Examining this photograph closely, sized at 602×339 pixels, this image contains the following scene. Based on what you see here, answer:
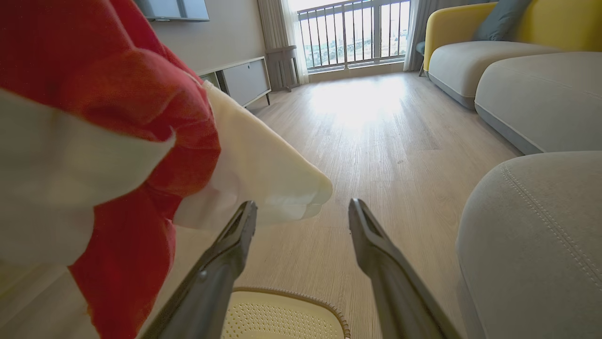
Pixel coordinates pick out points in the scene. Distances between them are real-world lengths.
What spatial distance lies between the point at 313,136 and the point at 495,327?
1.407 meters

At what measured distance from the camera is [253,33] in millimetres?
3070

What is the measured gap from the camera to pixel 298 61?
3.495 meters

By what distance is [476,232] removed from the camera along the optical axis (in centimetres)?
42.1

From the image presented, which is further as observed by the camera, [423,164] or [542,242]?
[423,164]

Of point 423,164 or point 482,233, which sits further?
point 423,164

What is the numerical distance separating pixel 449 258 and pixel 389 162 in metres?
0.585

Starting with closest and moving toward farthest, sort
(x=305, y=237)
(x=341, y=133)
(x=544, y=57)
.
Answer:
(x=305, y=237) → (x=544, y=57) → (x=341, y=133)

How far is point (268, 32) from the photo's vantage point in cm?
326.1

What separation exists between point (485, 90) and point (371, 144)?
673 millimetres

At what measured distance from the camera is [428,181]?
0.966 metres

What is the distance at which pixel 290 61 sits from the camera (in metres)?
3.301

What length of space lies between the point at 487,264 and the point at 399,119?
1.419m

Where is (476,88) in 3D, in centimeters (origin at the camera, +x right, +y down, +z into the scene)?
(109.6, -49.5, 141.9)

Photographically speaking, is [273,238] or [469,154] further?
[469,154]

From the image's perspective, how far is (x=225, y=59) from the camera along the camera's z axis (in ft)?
8.110

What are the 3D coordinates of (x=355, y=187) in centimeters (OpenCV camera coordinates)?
(24.3, 8.4, 102.0)

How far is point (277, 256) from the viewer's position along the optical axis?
29.81 inches

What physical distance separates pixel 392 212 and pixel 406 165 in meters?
0.361

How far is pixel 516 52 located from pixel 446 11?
1.232 metres

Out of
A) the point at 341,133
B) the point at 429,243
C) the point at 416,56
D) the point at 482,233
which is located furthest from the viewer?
the point at 416,56

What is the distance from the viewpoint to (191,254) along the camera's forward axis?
82.0 cm

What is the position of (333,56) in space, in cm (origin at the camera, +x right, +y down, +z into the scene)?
(52.0, -173.9, 361.1)
